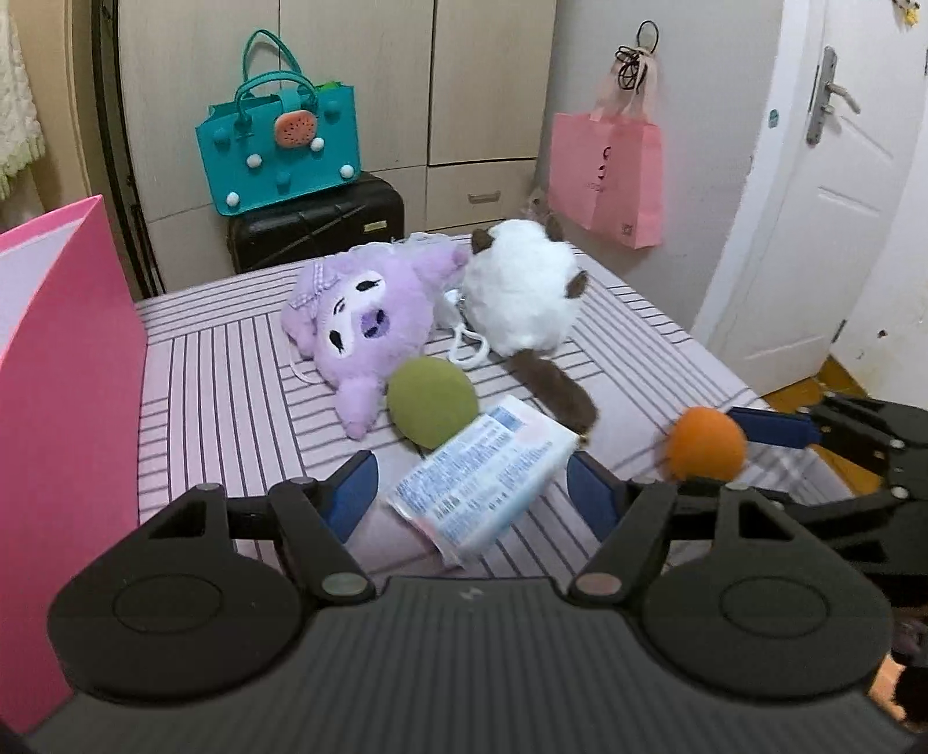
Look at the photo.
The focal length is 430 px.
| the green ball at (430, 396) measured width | 39 millimetres |
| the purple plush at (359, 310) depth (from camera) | 214 millimetres |
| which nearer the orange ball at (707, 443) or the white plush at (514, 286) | the orange ball |
